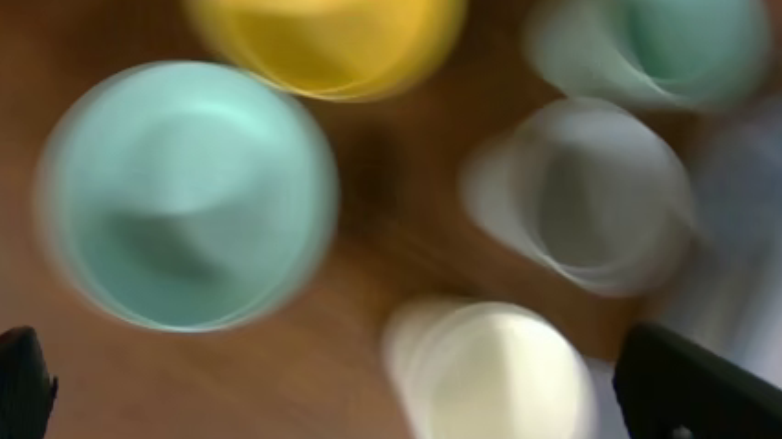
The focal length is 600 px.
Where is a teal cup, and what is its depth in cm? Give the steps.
Position in the image: (188, 193)
Opposite edges: (37, 197), (336, 197)
Apparent span = 336 − 37 = 299 px
Physical span ≈ 15.3 cm
Distance from the camera = focal length × physical span / apparent span = 600 × 15.3 / 299 = 30.7 cm
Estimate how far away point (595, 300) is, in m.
0.348
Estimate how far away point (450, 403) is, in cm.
25.3
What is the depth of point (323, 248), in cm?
32.1
